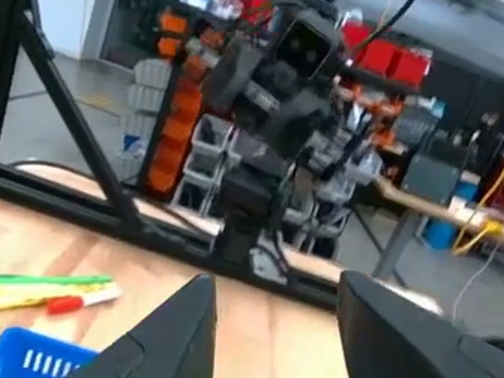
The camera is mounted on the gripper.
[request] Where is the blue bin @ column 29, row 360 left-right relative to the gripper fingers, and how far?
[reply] About 15.0 centimeters to the left.
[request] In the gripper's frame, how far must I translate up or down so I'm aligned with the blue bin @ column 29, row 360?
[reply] It's 16.6 centimeters down.
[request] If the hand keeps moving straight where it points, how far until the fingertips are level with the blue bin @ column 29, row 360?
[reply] Roughly 18.6 centimeters ahead of the tips.
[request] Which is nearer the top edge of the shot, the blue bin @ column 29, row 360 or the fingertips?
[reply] The fingertips are closer to the top edge than the blue bin @ column 29, row 360.
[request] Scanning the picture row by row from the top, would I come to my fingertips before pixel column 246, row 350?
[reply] Yes.
